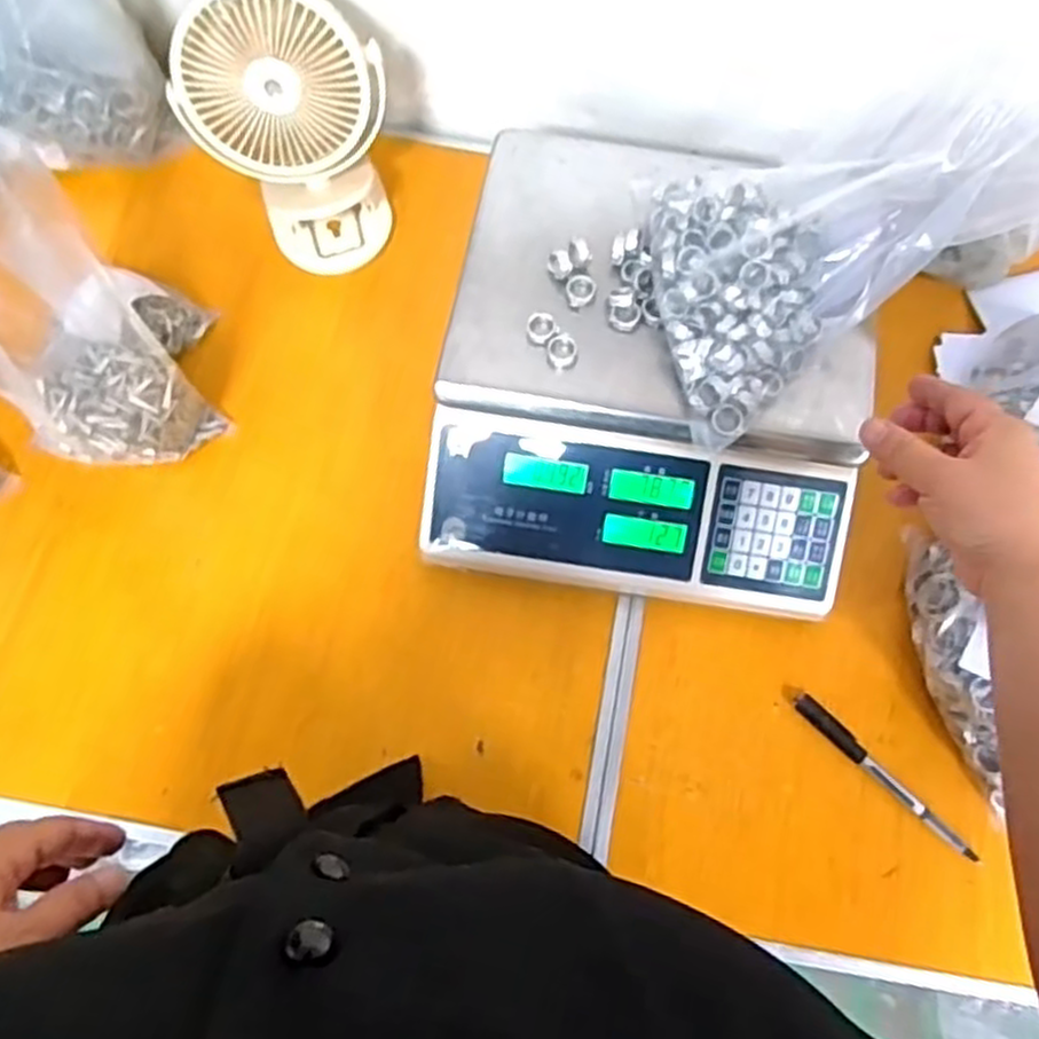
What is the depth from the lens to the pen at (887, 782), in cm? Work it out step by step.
Edges: (790, 691), (977, 861)
Physical size parallel to the image plane ≈ 17.2 cm
Size in the image = √((977 − 790)² + (861 − 691)²) = 253 px
Focal length ≈ 840 px
Depth = focal length × physical size / size in the image = 840 × 17.2 / 253 = 57.1 cm
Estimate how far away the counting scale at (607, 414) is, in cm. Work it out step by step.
Edges: (693, 154), (625, 595)
Physical size parallel to the image plane ≈ 32.3 cm
Size in the image = √((693 − 625)² + (595 − 154)²) = 446 px
Depth = focal length × physical size / size in the image = 840 × 32.3 / 446 = 60.8 cm
